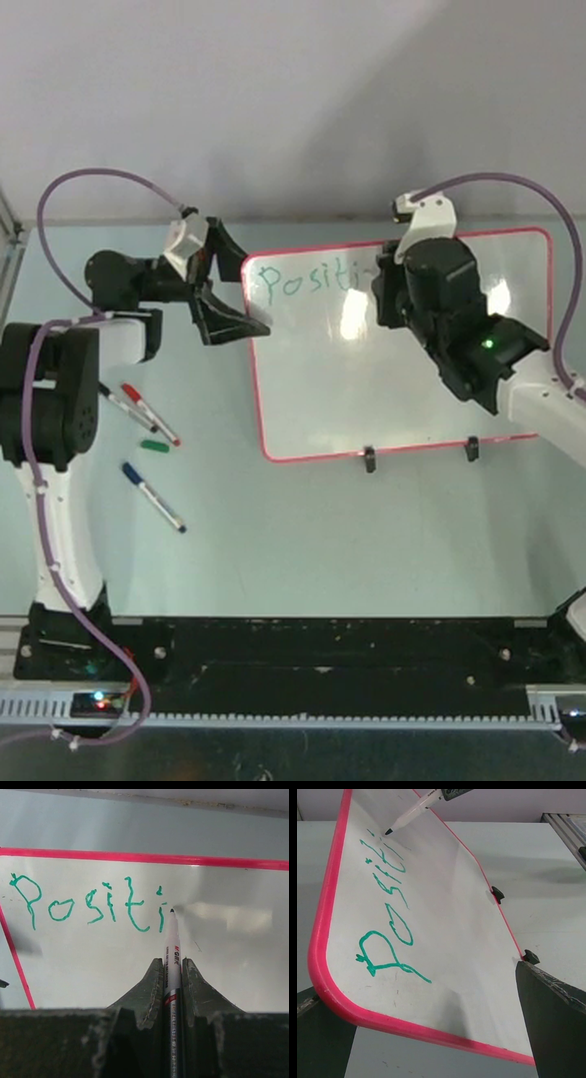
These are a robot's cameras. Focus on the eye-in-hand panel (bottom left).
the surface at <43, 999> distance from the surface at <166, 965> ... 8.3 inches.
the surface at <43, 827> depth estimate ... 21.9 inches.
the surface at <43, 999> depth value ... 11.5 inches.
